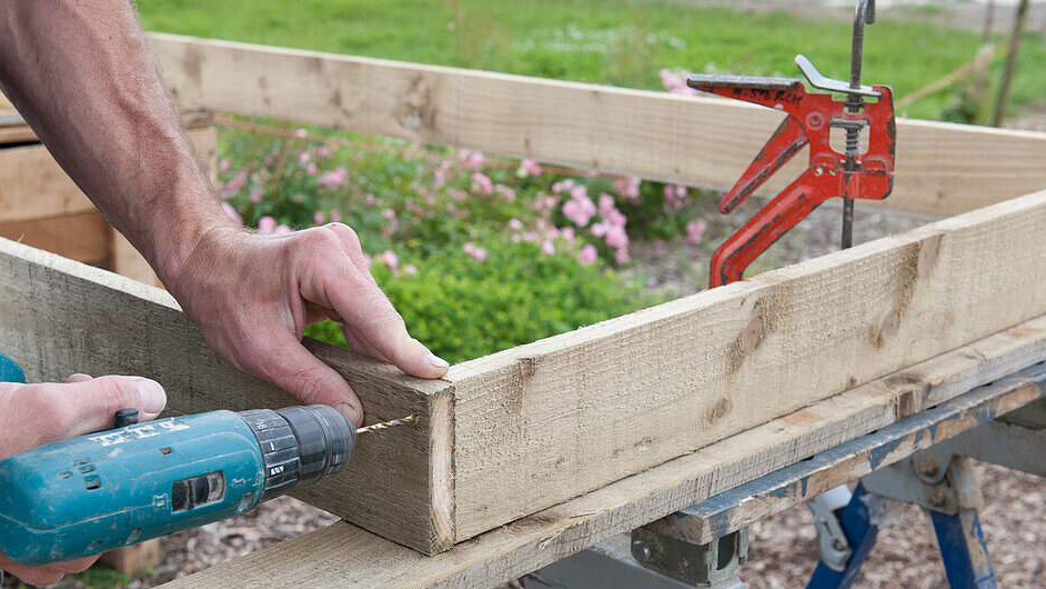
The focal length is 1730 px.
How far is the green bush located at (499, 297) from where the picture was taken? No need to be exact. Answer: 234 cm from the camera.
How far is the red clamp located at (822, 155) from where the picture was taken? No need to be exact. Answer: 127 cm from the camera.
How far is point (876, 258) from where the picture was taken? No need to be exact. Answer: 120 cm from the camera.
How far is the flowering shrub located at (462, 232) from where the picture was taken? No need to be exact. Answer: 297 cm from the camera.
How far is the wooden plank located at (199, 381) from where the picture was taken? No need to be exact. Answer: 116 cm from the camera.
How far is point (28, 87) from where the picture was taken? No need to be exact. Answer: 123 cm from the camera.
